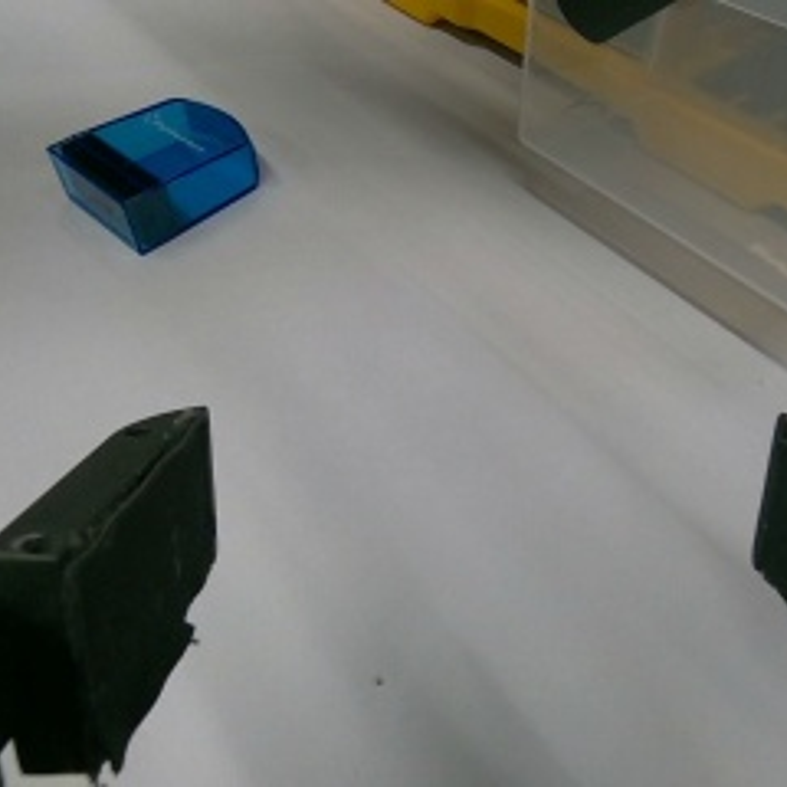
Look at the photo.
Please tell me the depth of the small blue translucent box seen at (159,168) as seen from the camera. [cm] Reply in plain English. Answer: In this image, the depth of the small blue translucent box seen at (159,168) is roughly 24.7 cm.
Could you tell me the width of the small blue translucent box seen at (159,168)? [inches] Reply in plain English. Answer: Side to side, the width of the small blue translucent box seen at (159,168) is about 2.5 in.
